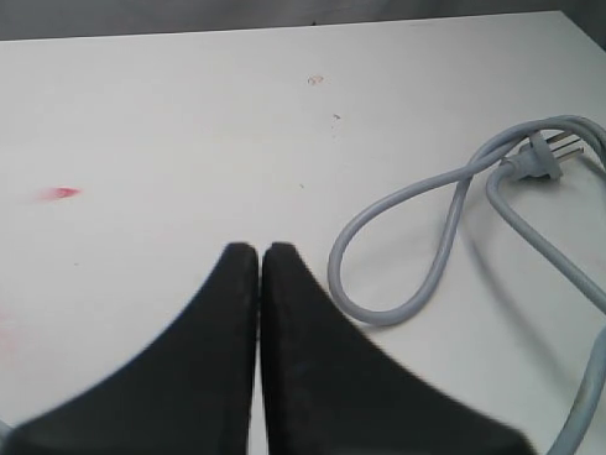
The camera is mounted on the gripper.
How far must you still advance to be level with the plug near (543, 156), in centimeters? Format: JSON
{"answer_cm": 26.9}
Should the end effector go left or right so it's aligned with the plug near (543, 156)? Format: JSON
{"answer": "right"}
